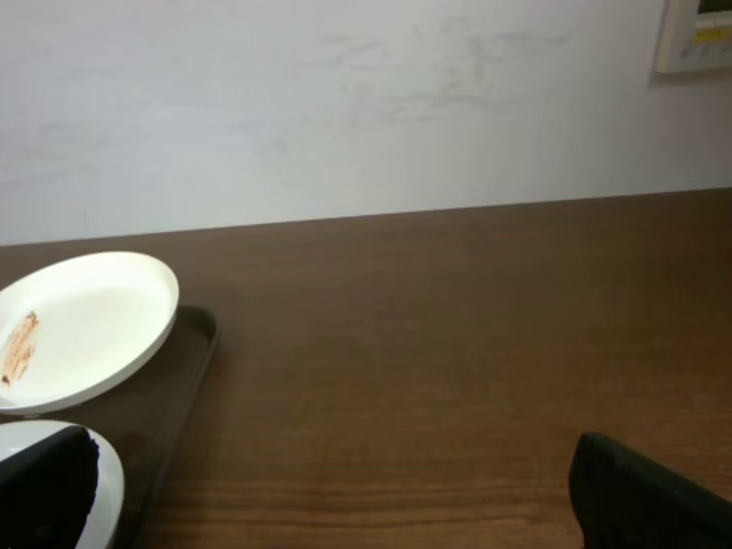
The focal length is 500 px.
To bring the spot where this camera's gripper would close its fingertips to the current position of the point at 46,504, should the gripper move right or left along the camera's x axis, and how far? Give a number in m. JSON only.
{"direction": "left", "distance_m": 0.045}

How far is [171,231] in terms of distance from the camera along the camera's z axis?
628 mm

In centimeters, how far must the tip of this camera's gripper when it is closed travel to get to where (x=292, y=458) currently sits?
22.7

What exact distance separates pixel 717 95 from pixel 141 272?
0.638 meters

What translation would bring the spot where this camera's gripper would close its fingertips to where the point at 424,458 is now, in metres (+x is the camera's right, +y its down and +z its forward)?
(0.042, 0.076, 0.205)

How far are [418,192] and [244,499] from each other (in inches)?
16.80

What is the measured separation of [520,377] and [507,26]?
1.229 feet

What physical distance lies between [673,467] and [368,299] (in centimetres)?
25.3

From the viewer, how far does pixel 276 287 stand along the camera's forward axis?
0.485 meters

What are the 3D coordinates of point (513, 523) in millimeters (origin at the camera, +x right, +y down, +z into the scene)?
(76, 129, 262)

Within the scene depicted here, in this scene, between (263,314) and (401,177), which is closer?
(263,314)

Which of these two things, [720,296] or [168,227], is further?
[168,227]

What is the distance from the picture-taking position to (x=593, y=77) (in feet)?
1.811

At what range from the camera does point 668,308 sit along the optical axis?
0.415m

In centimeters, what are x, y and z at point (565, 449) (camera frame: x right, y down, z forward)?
(11.7, 10.3, 30.1)

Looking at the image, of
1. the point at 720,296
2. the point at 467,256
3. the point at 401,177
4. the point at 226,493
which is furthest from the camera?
the point at 401,177

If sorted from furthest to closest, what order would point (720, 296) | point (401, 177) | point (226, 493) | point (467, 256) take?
point (401, 177) → point (467, 256) → point (720, 296) → point (226, 493)

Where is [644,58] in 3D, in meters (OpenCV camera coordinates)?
(0.295, -0.230, 0.544)

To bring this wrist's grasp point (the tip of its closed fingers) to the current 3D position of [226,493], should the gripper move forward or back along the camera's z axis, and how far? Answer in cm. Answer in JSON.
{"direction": "forward", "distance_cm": 18.9}

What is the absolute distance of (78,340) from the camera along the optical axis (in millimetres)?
409

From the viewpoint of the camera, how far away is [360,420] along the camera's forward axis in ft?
1.079

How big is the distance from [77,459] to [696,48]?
65.1 cm

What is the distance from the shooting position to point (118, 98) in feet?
1.791

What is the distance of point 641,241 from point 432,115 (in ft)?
0.837

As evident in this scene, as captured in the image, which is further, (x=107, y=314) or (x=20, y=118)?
(x=20, y=118)

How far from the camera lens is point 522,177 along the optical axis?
607 mm

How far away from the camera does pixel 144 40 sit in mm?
517
